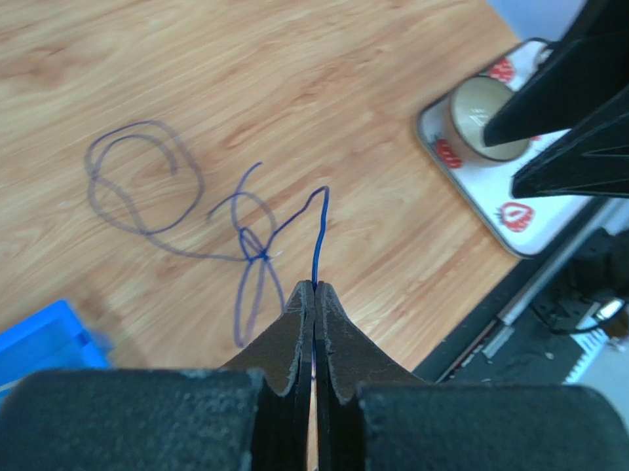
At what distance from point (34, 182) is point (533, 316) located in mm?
640

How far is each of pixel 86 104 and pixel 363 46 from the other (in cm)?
38.8

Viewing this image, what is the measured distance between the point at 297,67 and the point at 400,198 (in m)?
0.232

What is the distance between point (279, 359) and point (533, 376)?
57.7 centimetres

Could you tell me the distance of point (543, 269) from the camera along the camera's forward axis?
607 mm

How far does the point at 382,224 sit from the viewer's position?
558 millimetres

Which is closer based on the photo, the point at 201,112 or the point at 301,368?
the point at 301,368

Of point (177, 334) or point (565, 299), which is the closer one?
point (177, 334)

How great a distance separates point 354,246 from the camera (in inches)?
21.22

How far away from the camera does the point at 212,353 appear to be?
459 millimetres

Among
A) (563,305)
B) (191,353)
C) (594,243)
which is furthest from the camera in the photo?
(594,243)

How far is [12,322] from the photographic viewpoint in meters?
0.418

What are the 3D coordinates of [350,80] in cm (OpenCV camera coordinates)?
(5.1, -22.2, 60.9)

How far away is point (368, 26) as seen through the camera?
2.123ft

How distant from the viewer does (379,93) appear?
616 mm

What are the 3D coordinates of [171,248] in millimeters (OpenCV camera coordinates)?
(-161, 14, 478)

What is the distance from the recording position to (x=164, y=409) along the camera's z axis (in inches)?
1.22
